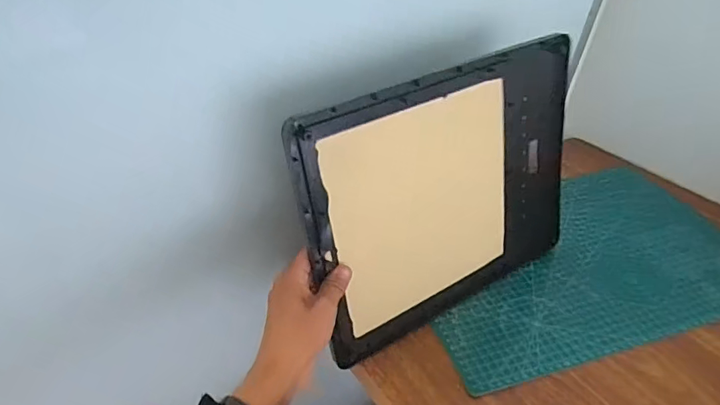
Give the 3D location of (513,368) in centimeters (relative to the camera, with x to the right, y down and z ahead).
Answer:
(16.3, 17.5, 51.1)

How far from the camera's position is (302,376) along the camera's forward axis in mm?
402

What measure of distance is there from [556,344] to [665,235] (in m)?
0.273

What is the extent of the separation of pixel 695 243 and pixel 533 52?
36.9 cm

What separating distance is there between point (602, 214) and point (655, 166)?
387 millimetres

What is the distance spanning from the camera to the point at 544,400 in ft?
1.591

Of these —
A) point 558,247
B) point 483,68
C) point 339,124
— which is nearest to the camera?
point 339,124

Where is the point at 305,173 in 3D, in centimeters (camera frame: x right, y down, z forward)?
(-4.7, -2.5, 41.6)

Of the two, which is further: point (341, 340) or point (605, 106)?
point (605, 106)

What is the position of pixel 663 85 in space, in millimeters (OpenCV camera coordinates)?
(584, -224, 928)

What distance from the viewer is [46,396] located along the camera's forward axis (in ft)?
1.823

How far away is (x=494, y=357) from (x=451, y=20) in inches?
20.97

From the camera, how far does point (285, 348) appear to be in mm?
388

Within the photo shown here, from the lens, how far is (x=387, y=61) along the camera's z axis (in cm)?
76.0

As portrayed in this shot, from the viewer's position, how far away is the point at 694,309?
22.69 inches

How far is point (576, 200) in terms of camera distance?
0.716 metres

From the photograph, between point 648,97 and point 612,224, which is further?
point 648,97

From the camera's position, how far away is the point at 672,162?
3.158 feet

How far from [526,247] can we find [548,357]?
14.8 centimetres

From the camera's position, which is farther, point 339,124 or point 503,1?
point 503,1

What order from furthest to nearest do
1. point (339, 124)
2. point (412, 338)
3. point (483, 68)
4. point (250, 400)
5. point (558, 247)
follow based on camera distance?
point (558, 247)
point (412, 338)
point (483, 68)
point (339, 124)
point (250, 400)

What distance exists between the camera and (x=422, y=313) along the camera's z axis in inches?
22.30

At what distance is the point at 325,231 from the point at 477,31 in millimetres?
518
